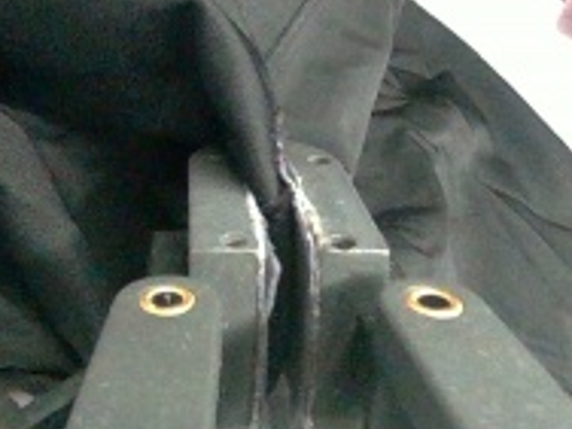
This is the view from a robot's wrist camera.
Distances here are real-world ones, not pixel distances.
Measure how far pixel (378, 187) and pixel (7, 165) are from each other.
11.8 cm.

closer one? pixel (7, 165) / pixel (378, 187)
Pixel (7, 165).

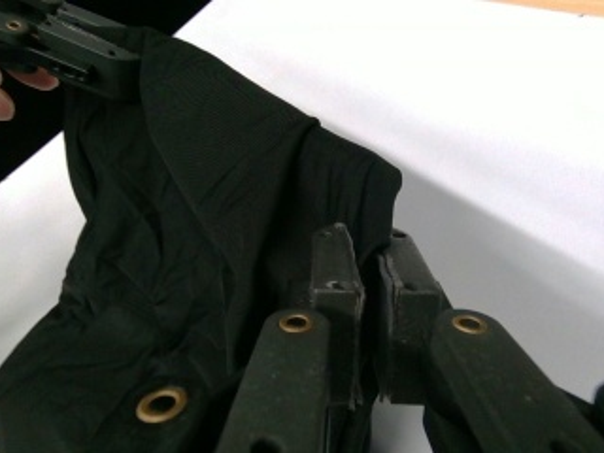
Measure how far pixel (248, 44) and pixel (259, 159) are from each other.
27.9 cm.

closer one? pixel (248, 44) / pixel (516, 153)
Pixel (516, 153).

